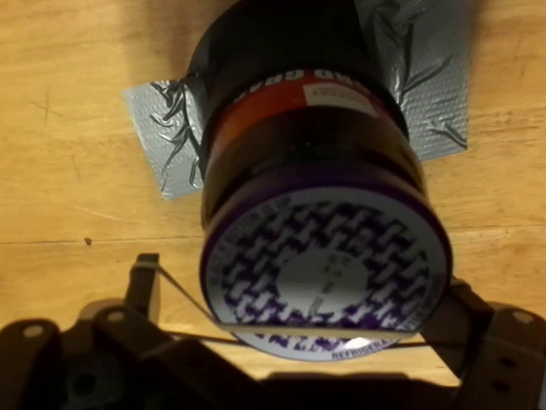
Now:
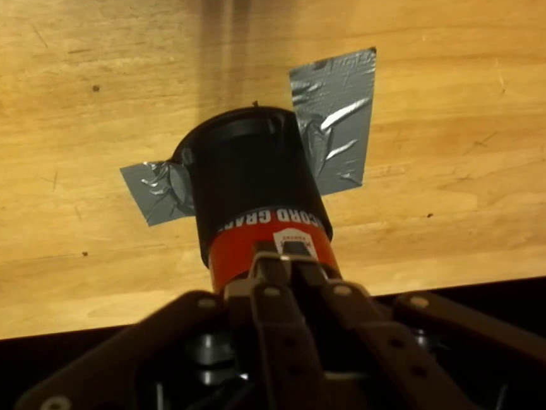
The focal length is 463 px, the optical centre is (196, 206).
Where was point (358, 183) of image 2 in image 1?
[461, 143]
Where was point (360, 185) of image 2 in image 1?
[464, 147]
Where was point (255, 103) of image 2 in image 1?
out of view
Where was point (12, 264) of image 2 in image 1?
[5, 248]
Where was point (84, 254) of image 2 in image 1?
[87, 242]
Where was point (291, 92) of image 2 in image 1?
out of view
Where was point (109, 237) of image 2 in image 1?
[116, 215]
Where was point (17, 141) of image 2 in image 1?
[2, 37]
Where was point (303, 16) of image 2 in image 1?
out of view
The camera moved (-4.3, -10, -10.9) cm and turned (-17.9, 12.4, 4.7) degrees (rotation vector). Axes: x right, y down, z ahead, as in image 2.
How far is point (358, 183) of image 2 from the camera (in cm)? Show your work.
Match in image 1: (461, 143)
Lens distortion: small
Without the rotation = (461, 143) rotated by (17.9, -12.4, -4.7) degrees = (348, -21)
Shift in y = -21 - 183 = -204 px
Pixels from centre = -21 - 206 = -227 px
Depth = (focal length * move down - pixels from centre * move ahead) / shift = (463 * (-10) - (-227) * (-10.9)) / (-204) = (-4630 - 2474.3) / (-204) = -7104.3 / (-204) = 34.8 cm
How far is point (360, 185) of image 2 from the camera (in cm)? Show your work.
Match in image 1: (464, 147)
Lens distortion: small
Without the rotation = (464, 147) rotated by (17.9, -12.4, -4.7) degrees = (350, -17)
Shift in y = -17 - 185 = -202 px
Pixels from centre = -17 - 206 = -223 px
Depth = (focal length * move down - pixels from centre * move ahead) / shift = (463 * (-10) - (-223) * (-10.9)) / (-202) = (-4630 - 2430.7) / (-202) = -7060.7 / (-202) = 35.0 cm
